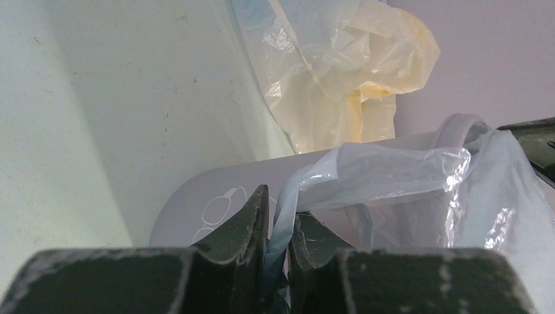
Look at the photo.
the spot at pixel (266, 33) z-depth: 378 millimeters
camera depth of the spot at pixel (193, 62): 341 millimeters
the spot at pixel (317, 51) depth estimate: 407 millimeters
farther object (the spot at pixel (348, 91) | the spot at pixel (438, 68)): the spot at pixel (438, 68)
viewer distance to the spot at pixel (348, 120): 441 millimeters
